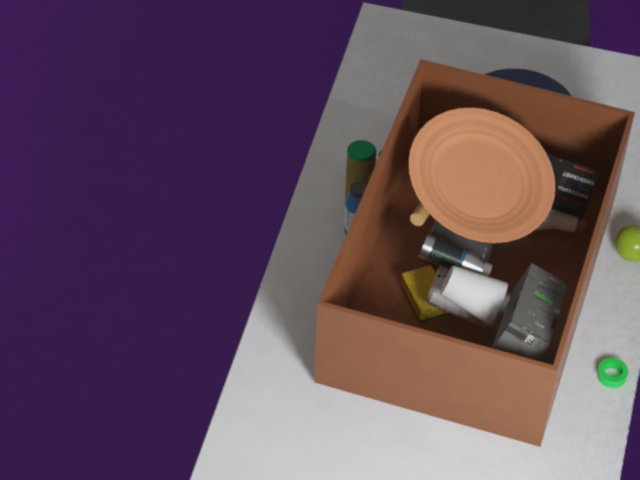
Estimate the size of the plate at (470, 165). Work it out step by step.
Physical size ≈ 26.5 cm
Edge pixels: (424, 127), (540, 223)
Size in the image = √((540 − 424)² + (223 − 127)²) = 151 px
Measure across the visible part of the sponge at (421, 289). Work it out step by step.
Physical size ≈ 9.3 cm
Edge pixels: (415, 270), (430, 318)
Size in the image = √((430 − 415)² + (318 − 270)²) = 50 px
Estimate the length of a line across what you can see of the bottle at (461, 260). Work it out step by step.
Physical size ≈ 12.8 cm
Edge pixels: (421, 244), (489, 272)
Size in the image = √((489 − 421)² + (272 − 244)²) = 74 px
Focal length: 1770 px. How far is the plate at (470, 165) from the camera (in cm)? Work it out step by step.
Distance = focal length × physical size ÷ size in the image = 1770 × 26.5 ÷ 151 = 310.6 cm
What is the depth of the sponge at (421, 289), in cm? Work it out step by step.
Distance = focal length × physical size ÷ size in the image = 1770 × 9.3 ÷ 50 = 329.2 cm
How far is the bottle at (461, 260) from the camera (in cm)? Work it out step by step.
Distance = focal length × physical size ÷ size in the image = 1770 × 12.8 ÷ 74 = 306.2 cm
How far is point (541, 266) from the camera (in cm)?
320.6
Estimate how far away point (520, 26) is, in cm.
411.9
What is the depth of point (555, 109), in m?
3.205
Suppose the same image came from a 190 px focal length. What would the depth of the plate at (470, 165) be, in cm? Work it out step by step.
Distance = focal length × physical size ÷ size in the image = 190 × 26.5 ÷ 151 = 33.3 cm
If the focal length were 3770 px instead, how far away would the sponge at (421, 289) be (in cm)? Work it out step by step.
Distance = focal length × physical size ÷ size in the image = 3770 × 9.3 ÷ 50 = 701.2 cm
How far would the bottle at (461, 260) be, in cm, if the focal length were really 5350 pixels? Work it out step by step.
Distance = focal length × physical size ÷ size in the image = 5350 × 12.8 ÷ 74 = 925.4 cm
